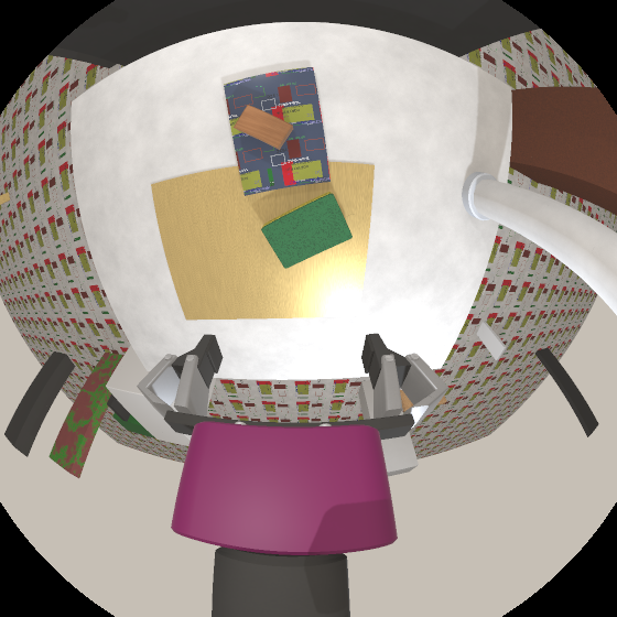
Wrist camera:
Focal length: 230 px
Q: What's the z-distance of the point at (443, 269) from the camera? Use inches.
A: 15.2 inches
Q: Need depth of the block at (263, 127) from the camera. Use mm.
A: 215 millimeters
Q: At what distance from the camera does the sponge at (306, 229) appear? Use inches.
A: 12.2 inches
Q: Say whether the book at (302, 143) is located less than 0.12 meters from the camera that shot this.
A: No
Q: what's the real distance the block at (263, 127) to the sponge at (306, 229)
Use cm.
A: 15.7 centimeters
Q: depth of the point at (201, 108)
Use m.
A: 0.215 meters
